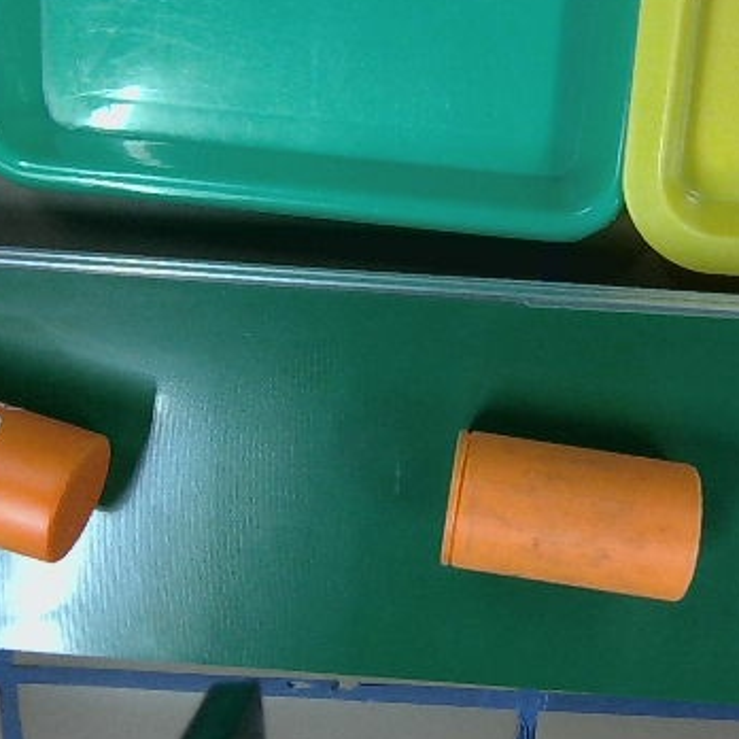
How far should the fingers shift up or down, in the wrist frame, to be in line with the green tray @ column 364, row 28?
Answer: 15.1 cm up
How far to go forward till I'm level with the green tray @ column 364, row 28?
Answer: 22.9 cm
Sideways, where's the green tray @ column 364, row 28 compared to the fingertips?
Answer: 5.8 cm left
